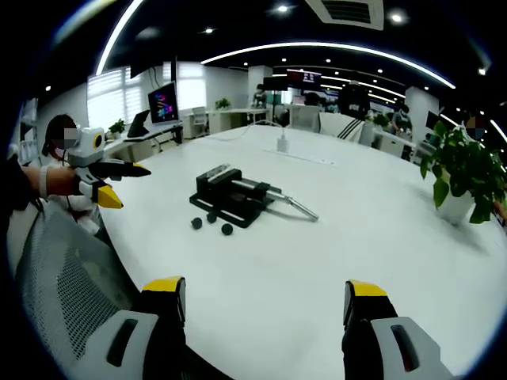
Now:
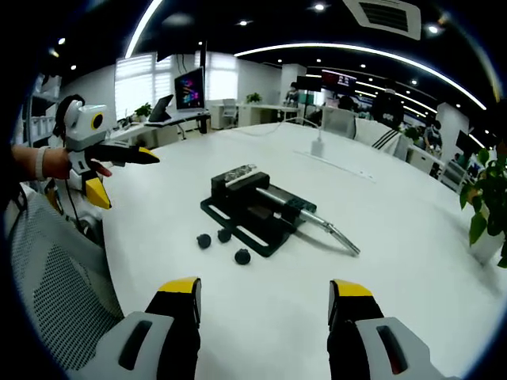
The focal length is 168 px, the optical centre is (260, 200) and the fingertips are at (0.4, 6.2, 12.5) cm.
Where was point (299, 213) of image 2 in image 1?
[266, 193]
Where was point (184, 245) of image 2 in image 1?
[180, 229]
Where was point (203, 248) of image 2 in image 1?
[196, 229]
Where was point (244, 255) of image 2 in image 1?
[228, 228]
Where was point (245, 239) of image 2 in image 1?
[228, 218]
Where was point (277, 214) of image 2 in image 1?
[250, 198]
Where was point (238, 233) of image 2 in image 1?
[221, 214]
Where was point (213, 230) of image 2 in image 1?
[203, 215]
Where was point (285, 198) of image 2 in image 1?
[254, 184]
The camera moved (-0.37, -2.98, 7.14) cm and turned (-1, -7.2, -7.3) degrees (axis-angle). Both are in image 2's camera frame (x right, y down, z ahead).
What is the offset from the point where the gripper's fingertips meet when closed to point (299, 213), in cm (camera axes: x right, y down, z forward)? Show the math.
Match in image 1: (266, 193)
Lens distortion: small
Corrected for the turn = (266, 193) rotated by (1, 7.2, 7.3) degrees = (288, 192)
Shift in y = 192 - 213 = -21 px
Pixels from centre = 192 - 200 = -8 px
Depth = (focal length * move down - pixels from centre * move ahead) / shift = (168 * (-2.98) - (-8) * 7.14) / (-21) = (-500.64 - (-57.12)) / (-21) = -443.52 / (-21) = 21.1 cm
Right of the camera = (x - centre x) * depth / focal length = (299 - 260) * 21.1 / 168 = 4.9 cm
Down from the camera = (y - centre y) * depth / focal length = (213 - 200) * 21.1 / 168 = 1.6 cm
Offset = (right, down, depth) - fingertips = (4.9, 1.6, 21.1) - (0.4, 6.2, 12.5) = (4.5, -4.6, 8.6) cm
Between the fingers? no
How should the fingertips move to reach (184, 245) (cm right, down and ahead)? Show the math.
Match in image 1: (180, 229)
Lens distortion: too large to triangulate
Depth ≈ 20.0 cm
Right of the camera ≈ -10.1 cm
Down from the camera ≈ 5.9 cm
Offset = (right, down, depth) - fingertips = (-10.1, 5.9, 20.0) - (0.4, 6.2, 12.5) = (-10.5, -0.3, 7.5) cm
Between the fingers? no
